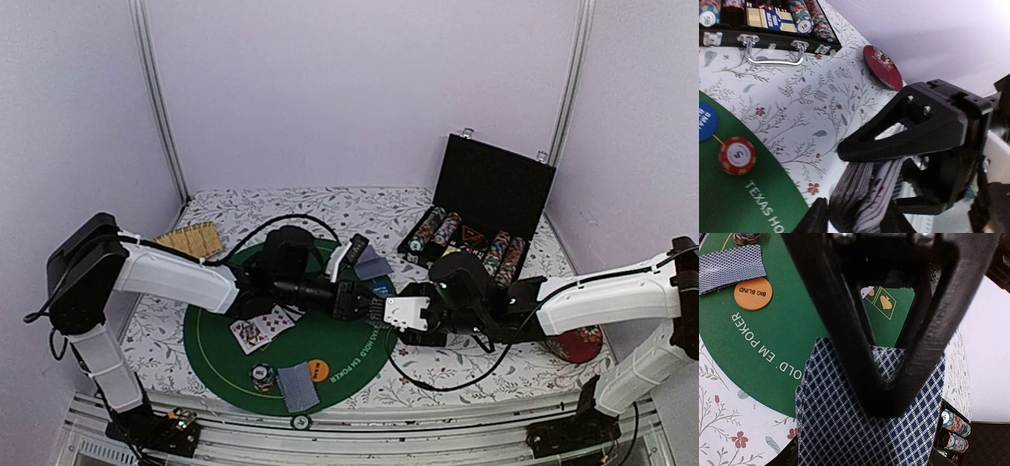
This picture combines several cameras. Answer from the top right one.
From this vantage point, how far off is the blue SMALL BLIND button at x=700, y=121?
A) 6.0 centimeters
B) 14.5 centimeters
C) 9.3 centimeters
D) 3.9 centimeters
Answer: B
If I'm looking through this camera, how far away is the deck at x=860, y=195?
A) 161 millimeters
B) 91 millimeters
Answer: B
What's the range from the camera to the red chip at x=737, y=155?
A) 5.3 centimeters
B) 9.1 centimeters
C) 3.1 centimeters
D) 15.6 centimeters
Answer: D
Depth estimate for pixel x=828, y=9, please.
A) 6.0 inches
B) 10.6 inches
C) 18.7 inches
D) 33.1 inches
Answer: C
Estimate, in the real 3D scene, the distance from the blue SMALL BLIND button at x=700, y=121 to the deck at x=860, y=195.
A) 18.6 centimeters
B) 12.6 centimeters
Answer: A
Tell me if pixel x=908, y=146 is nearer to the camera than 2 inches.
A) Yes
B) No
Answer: B
